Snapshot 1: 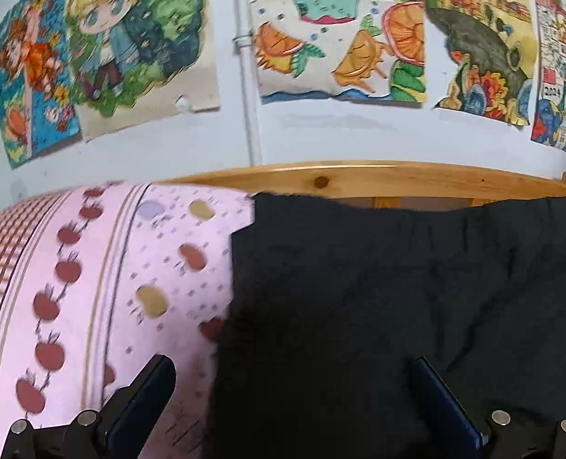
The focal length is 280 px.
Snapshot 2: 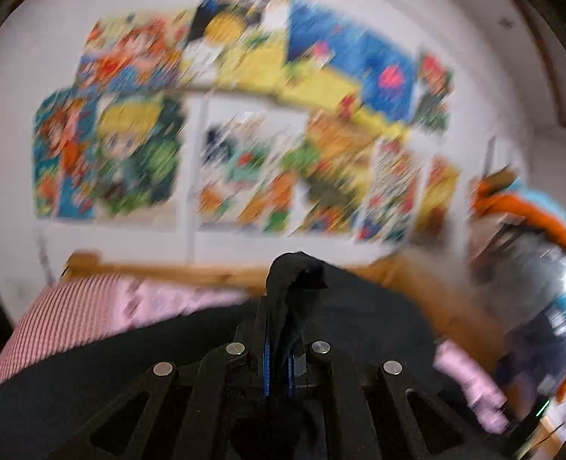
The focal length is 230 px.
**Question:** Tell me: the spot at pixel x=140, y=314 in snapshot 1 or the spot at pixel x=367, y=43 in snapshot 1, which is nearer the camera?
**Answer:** The spot at pixel x=140, y=314 in snapshot 1.

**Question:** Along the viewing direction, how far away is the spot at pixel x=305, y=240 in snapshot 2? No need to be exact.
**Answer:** 29 inches.

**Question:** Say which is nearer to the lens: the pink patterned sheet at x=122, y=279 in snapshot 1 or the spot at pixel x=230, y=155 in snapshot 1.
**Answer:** The pink patterned sheet at x=122, y=279 in snapshot 1.

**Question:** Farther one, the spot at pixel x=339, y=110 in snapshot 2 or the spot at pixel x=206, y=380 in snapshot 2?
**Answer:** The spot at pixel x=339, y=110 in snapshot 2.

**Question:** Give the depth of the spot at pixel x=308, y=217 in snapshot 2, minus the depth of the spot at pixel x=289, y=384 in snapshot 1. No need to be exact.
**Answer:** 24 inches.

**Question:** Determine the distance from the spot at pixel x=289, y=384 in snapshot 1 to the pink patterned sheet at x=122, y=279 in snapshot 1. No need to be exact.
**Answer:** 4 inches.

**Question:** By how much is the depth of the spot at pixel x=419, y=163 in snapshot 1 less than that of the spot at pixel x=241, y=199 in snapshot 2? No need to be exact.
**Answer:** 10 inches.

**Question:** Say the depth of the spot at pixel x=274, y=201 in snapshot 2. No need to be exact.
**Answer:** 26 inches.

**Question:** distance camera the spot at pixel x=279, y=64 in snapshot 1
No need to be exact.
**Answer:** 14 inches.

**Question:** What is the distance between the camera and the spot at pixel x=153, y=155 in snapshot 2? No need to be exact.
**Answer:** 21 inches.

